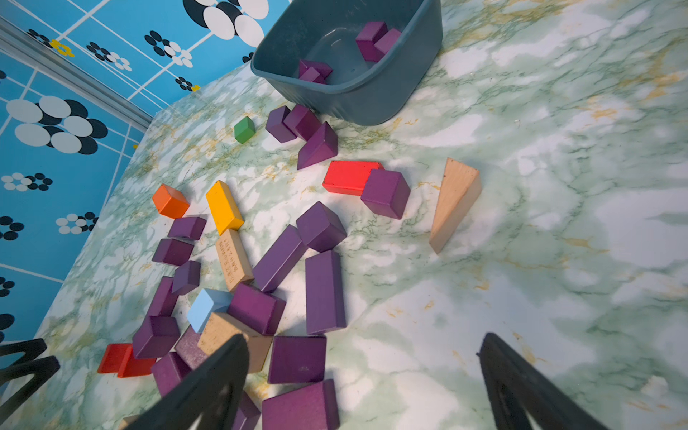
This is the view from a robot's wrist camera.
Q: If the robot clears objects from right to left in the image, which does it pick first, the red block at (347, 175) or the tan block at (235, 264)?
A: the red block
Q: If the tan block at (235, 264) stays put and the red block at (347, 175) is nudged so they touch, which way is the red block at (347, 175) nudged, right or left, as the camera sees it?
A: left
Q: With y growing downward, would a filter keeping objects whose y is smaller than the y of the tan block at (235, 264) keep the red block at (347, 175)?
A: yes
